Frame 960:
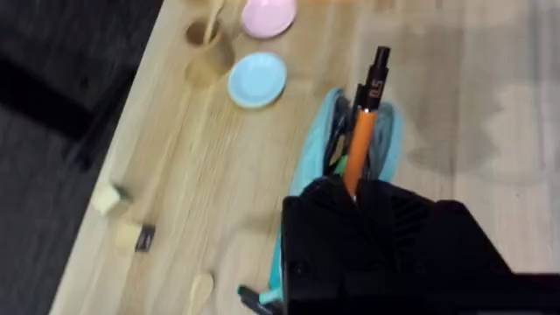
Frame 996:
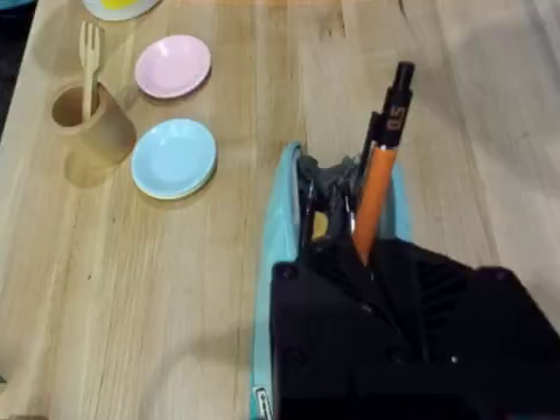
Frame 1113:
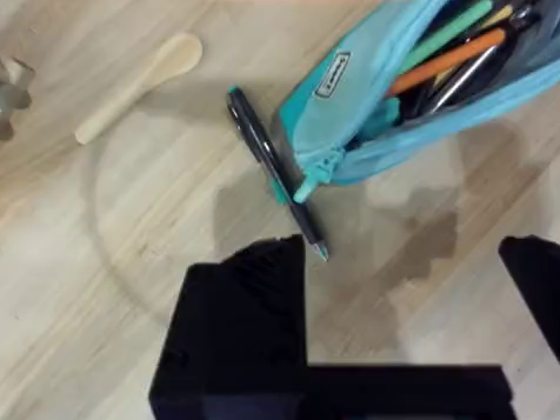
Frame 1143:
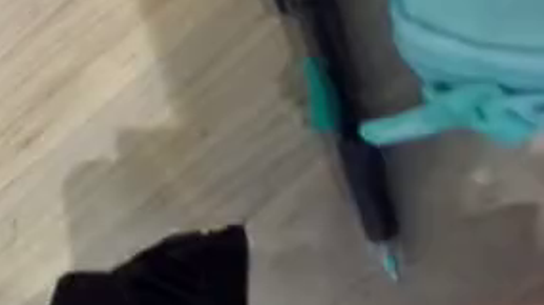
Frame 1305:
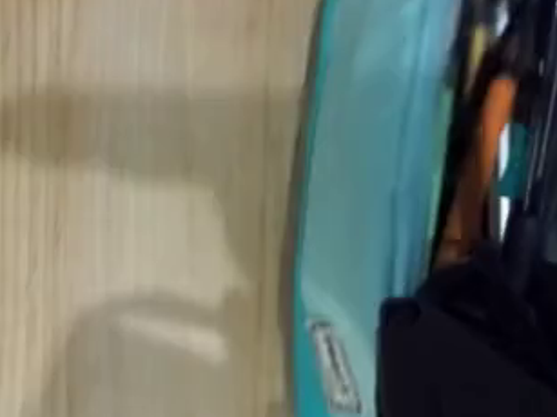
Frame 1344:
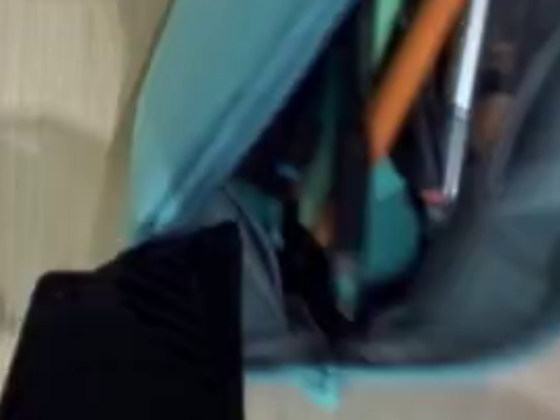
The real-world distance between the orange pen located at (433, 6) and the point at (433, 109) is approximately 32 mm.
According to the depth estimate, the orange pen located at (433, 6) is 220 mm from the camera.
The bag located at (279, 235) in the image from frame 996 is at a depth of 247 mm.
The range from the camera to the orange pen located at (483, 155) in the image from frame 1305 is 230 mm.
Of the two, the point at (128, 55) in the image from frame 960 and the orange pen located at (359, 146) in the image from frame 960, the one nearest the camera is the orange pen located at (359, 146) in the image from frame 960.
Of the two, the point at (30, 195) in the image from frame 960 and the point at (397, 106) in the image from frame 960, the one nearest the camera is the point at (397, 106) in the image from frame 960.
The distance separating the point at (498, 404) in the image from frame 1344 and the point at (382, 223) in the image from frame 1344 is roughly 113 mm.
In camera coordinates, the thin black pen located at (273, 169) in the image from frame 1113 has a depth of 316 mm.
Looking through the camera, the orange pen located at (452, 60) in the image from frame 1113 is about 283 mm away.
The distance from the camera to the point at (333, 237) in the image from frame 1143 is 217 mm.
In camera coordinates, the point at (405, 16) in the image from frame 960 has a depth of 439 mm.
